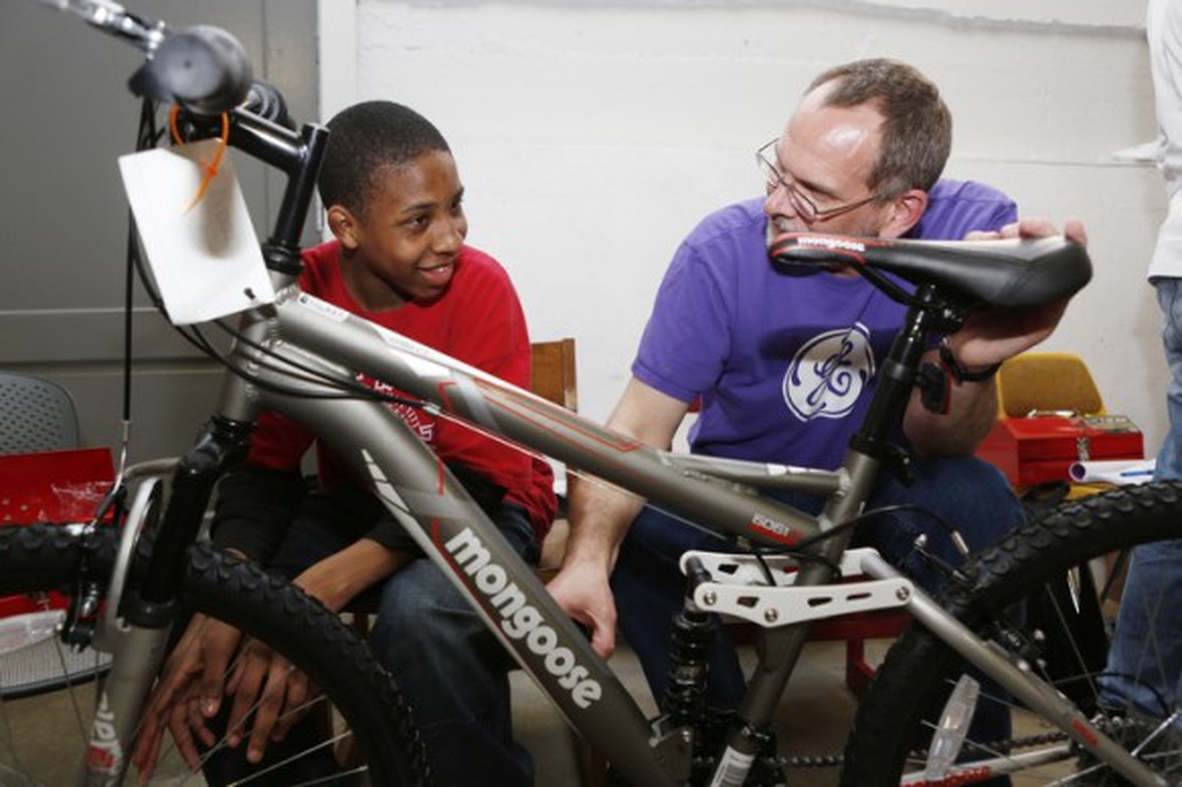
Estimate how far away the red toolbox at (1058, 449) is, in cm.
211.5
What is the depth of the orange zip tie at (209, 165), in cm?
78.3
